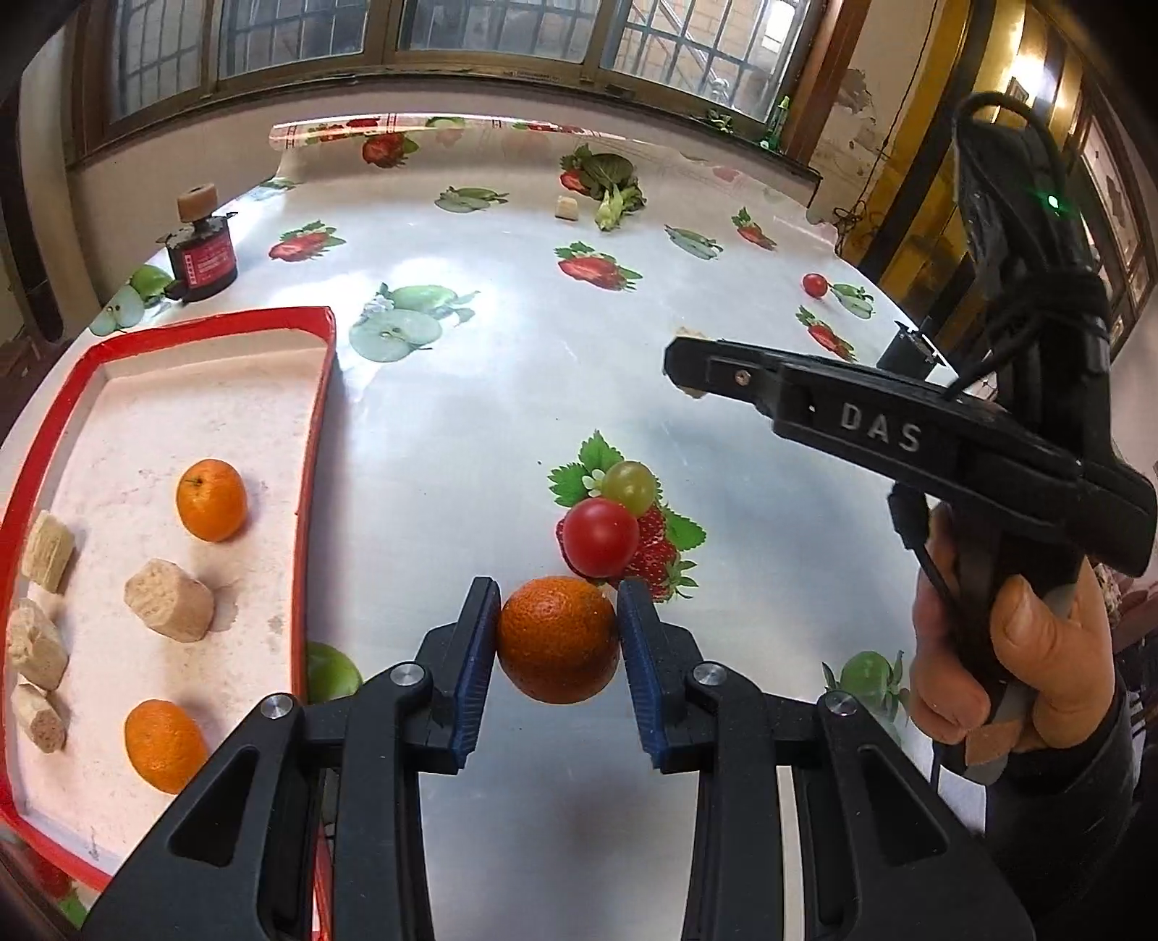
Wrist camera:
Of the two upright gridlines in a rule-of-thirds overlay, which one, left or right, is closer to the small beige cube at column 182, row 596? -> Left.
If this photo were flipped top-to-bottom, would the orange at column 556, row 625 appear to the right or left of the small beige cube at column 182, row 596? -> Right.
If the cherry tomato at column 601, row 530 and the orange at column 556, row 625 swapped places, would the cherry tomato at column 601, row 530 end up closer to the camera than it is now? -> Yes.
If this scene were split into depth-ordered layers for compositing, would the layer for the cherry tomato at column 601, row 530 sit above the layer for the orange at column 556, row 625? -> No.
